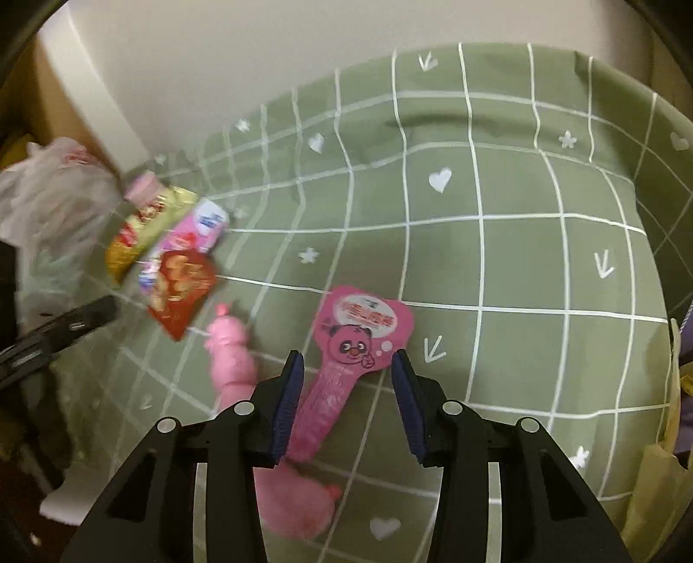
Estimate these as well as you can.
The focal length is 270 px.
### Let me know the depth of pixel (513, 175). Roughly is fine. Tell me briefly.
Roughly 12 centimetres.

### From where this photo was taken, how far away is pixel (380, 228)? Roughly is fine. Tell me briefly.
Its depth is about 17 centimetres.

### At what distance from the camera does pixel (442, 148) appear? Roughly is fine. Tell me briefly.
Pixel (442, 148) sits about 14 centimetres away.

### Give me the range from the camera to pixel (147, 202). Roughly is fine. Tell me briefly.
Approximately 25 centimetres.

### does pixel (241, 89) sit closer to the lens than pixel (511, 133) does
No.

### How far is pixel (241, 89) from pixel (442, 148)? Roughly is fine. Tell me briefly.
My estimate is 21 centimetres.

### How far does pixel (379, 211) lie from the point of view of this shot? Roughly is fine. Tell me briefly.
It's roughly 17 centimetres from the lens.

